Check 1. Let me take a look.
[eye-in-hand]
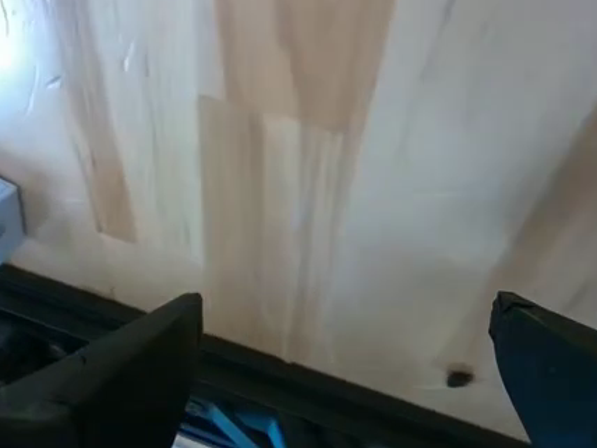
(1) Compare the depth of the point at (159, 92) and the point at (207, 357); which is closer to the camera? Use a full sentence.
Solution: In the comparison between the point at (159, 92) and the point at (207, 357), the closer to the camera is the point at (159, 92).
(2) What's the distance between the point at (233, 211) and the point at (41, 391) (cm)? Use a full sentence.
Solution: Measured point to point, the point at (233, 211) and the point at (41, 391) are 8.7 cm apart.
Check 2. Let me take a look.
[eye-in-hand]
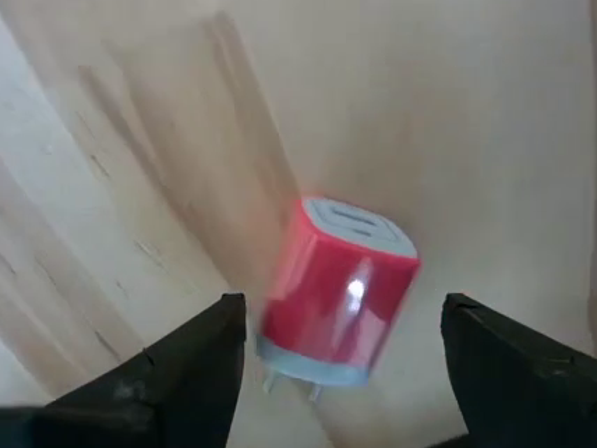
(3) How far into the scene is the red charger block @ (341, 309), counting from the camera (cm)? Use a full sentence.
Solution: The z-distance from the camera to the red charger block @ (341, 309) is 9.7 cm.
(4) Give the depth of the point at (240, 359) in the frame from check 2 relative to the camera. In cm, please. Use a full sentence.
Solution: Seen from the camera, the point at (240, 359) in the frame from check 2 lies at a depth of 9.8 cm.
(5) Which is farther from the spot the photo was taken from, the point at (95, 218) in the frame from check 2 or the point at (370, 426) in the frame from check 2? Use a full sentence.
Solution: Of the point at (95, 218) in the frame from check 2 and the point at (370, 426) in the frame from check 2, the one farther from the camera is the point at (370, 426) in the frame from check 2.
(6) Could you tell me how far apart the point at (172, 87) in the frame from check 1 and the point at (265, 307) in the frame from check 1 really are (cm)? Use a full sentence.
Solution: The actual distance between the point at (172, 87) in the frame from check 1 and the point at (265, 307) in the frame from check 1 is close to 8.8 cm.
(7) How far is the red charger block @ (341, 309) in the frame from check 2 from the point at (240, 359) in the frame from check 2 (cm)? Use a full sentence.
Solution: Between the red charger block @ (341, 309) in the frame from check 2 and the point at (240, 359) in the frame from check 2, the distance is 2.4 cm.
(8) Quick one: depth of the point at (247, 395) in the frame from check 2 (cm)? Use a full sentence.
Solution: The camera sees the point at (247, 395) in the frame from check 2 at a depth of 14.2 cm.
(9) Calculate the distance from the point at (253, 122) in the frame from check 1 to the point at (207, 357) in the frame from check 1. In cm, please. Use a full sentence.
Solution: The 3D distance between the point at (253, 122) in the frame from check 1 and the point at (207, 357) in the frame from check 1 comes to 11.5 cm.
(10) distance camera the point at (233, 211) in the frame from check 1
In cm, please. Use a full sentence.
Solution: The distance from the camera to the point at (233, 211) in the frame from check 1 is 14.2 cm.
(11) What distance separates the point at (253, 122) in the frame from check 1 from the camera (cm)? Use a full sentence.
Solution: The z-distance from the camera to the point at (253, 122) in the frame from check 1 is 11.8 cm.
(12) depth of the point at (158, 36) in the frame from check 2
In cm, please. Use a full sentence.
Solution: Measured from the camera, the point at (158, 36) in the frame from check 2 is 9.8 cm away.
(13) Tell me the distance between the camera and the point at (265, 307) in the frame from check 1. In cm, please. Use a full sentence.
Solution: The z-distance from the camera to the point at (265, 307) in the frame from check 1 is 17.2 cm.
